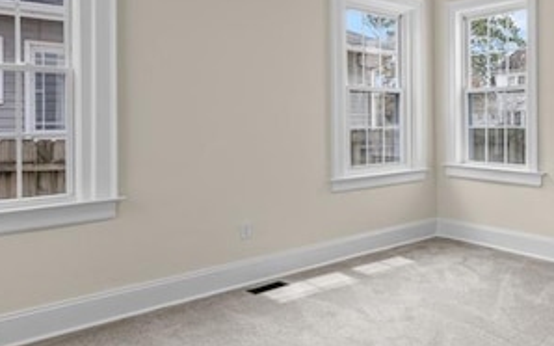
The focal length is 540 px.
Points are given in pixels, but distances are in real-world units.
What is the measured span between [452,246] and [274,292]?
6.04 ft

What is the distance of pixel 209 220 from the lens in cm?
386

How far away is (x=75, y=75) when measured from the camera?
11.0ft

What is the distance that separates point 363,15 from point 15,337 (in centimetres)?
341

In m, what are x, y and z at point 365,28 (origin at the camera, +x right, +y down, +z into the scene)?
(0.81, -1.31, 4.72)

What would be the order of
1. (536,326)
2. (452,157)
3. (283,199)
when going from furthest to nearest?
(452,157)
(283,199)
(536,326)

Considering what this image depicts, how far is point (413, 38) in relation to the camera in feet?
16.2

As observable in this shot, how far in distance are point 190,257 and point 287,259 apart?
30.3 inches

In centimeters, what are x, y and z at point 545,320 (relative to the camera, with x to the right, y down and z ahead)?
(156, 86, 301)

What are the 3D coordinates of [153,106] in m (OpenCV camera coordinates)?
(-0.75, -0.43, 3.57)

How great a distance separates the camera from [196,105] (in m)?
3.73

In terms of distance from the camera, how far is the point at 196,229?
3.81 meters

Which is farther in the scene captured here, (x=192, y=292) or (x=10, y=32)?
(x=192, y=292)

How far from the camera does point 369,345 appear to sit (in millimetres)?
2900

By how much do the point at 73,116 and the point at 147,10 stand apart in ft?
2.54

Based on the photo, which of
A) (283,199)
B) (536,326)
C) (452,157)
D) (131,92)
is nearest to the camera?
(536,326)

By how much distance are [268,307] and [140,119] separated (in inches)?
55.7

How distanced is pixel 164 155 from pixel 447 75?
9.12 feet

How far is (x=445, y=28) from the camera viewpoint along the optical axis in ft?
16.0

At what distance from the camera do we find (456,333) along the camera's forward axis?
116 inches

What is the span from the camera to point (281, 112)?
4144 millimetres

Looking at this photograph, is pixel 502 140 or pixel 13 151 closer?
pixel 13 151

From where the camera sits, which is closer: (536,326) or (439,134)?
(536,326)
